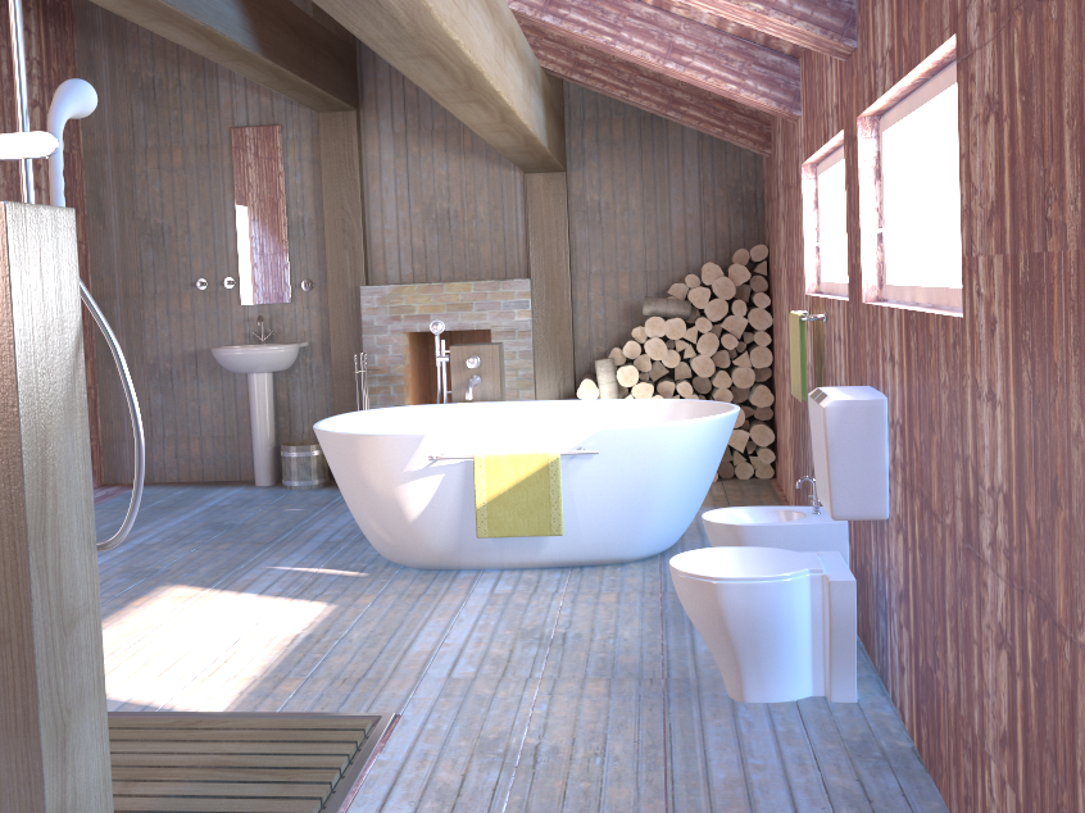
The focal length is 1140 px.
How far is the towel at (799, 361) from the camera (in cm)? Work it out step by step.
Endpoints: (797, 310), (799, 400)
True span ≈ 37.8 cm
Span in the image = √((799 - 797)² + (400 - 310)²) = 90 px
Distance from the camera = focal length × true span / span in the image = 1140 × 37.8 / 90 = 478.8 cm
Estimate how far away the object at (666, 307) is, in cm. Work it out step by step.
Endpoints: (642, 306), (697, 310)
True span ≈ 33.7 cm
Span in the image = √((697 - 642)² + (310 - 306)²) = 55 px
Distance from the camera = focal length × true span / span in the image = 1140 × 33.7 / 55 = 698.5 cm
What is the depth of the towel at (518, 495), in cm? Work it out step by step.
Endpoints: (474, 495), (561, 495)
True span ≈ 36.9 cm
Span in the image = 561 - 474 = 87 px
Distance from the camera = focal length × true span / span in the image = 1140 × 36.9 / 87 = 483.5 cm
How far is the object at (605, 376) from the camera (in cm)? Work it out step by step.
Endpoints: (604, 358), (610, 399)
True span ≈ 25.4 cm
Span in the image = √((610 - 604)² + (399 - 358)²) = 41 px
Distance from the camera = focal length × true span / span in the image = 1140 × 25.4 / 41 = 706.2 cm
